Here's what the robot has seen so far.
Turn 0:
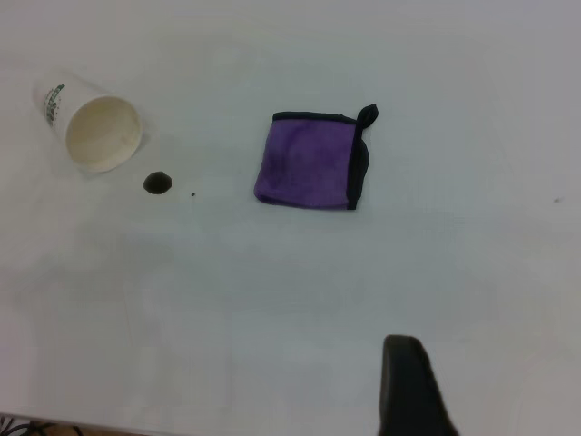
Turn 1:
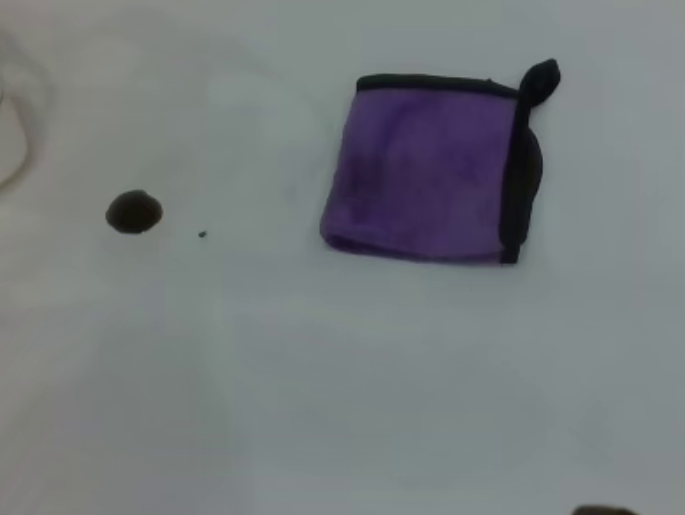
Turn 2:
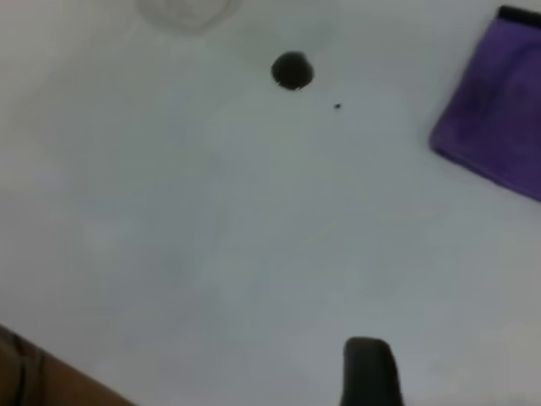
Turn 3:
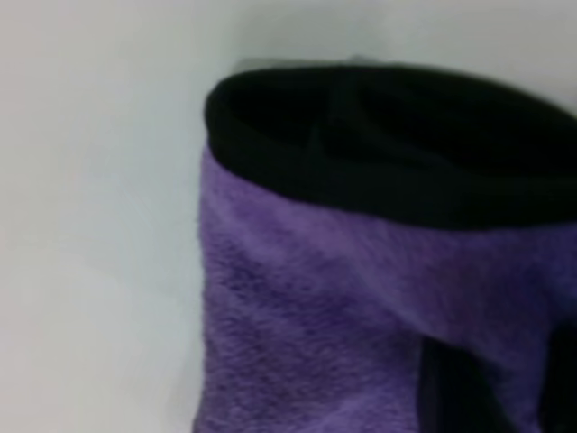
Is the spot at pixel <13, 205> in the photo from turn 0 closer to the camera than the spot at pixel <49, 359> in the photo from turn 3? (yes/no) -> no
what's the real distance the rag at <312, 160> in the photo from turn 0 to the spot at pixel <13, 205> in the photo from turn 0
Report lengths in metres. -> approx. 0.328 metres
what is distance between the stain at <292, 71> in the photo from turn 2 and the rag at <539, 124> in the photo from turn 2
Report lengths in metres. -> approx. 0.173 metres
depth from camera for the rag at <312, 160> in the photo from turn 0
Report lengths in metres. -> approx. 0.595 metres
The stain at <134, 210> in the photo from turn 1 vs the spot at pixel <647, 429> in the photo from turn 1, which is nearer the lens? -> the spot at pixel <647, 429> in the photo from turn 1
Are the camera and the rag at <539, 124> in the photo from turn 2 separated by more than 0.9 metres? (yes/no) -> no
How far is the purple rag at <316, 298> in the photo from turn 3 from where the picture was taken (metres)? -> approx. 0.137 metres
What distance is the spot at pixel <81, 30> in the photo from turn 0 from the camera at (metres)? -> approx. 0.752 metres
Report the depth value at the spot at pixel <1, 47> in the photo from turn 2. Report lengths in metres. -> approx. 0.563 metres
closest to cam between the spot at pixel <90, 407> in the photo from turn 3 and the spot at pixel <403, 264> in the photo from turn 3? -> the spot at pixel <403, 264> in the photo from turn 3
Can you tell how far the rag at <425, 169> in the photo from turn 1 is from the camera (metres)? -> approx. 0.595 metres
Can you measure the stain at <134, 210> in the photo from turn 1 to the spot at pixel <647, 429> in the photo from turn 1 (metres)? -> approx. 0.304 metres
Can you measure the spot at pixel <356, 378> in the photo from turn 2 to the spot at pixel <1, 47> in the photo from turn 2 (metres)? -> approx. 0.530 metres
